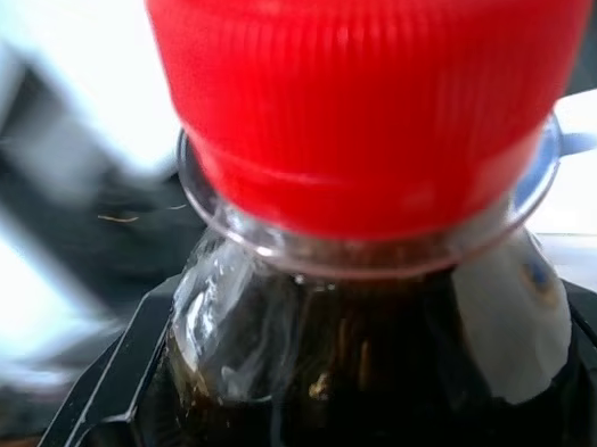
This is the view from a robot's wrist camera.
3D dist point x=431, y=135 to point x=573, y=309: 4 cm
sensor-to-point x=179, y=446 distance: 7 cm
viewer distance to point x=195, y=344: 6 cm
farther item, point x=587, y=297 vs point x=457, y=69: point x=587, y=297
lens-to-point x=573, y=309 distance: 7 cm
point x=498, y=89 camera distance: 5 cm
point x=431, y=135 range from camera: 5 cm
